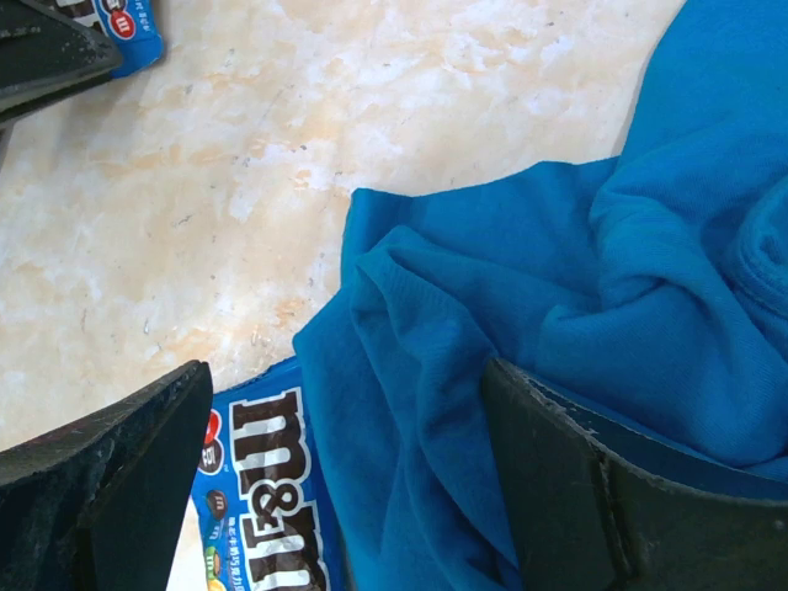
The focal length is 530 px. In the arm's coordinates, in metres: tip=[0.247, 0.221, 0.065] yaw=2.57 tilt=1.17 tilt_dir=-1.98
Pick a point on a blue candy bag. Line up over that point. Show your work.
Blue candy bag: pixel (267, 523)
Going straight down, the gripper lands at: (383, 384)
Error right in the picture ~ -0.044 m
Error up in the picture ~ -0.046 m
Picture right, in the arm's axes = (cos(yaw), sin(yaw)) = (cos(2.57), sin(2.57)) = (-0.841, 0.541)
Picture up, in the arm's axes = (-sin(yaw), cos(yaw)) = (-0.541, -0.841)
Move = error right * picture right + error up * picture up = -0.044 * (-0.841, 0.541) + (-0.046) * (-0.541, -0.841) = (0.062, 0.015) m
Goal = tip + move = (0.247, 0.221) + (0.062, 0.015) = (0.309, 0.236) m
Distance to move = sqrt(0.062**2 + 0.015**2) = 0.064 m
Lined up before moving (within 0.02 m)? 0.064 >= 0.02, so no
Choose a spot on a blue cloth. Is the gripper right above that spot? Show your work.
Blue cloth: pixel (663, 271)
Going straight down, the gripper lands at: (383, 384)
Error right in the picture ~ 0.081 m
Error up in the picture ~ 0.021 m
Picture right, in the arm's axes = (cos(yaw), sin(yaw)) = (cos(2.57), sin(2.57)) = (-0.841, 0.541)
Picture up, in the arm's axes = (-sin(yaw), cos(yaw)) = (-0.541, -0.841)
Move = error right * picture right + error up * picture up = 0.081 * (-0.841, 0.541) + 0.021 * (-0.541, -0.841) = (-0.079, 0.026) m
Goal = tip + move = (0.247, 0.221) + (-0.079, 0.026) = (0.168, 0.247) m
Distance to move = sqrt((-0.079)**2 + 0.026**2) = 0.083 m
Lined up (within 0.02 m)? 0.083 >= 0.02, so no
